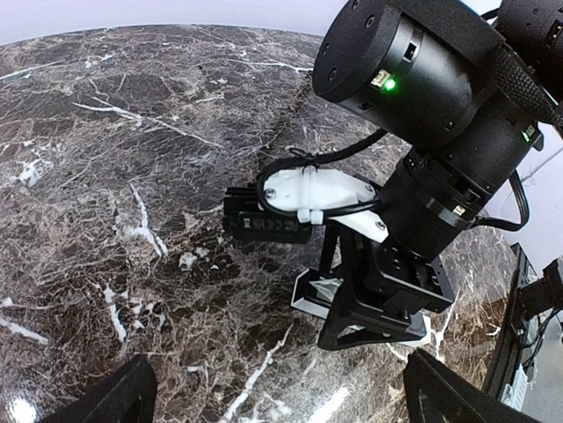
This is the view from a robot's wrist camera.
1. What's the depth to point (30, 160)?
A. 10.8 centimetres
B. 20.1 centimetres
B
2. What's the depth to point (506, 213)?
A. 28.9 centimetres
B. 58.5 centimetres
B
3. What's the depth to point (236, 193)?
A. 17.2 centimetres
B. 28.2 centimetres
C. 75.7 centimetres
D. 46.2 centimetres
A
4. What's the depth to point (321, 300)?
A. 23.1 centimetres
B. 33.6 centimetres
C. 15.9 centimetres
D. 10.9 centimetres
A
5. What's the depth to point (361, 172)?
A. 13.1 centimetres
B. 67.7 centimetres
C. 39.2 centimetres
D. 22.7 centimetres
C
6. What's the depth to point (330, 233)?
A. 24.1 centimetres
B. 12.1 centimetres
A
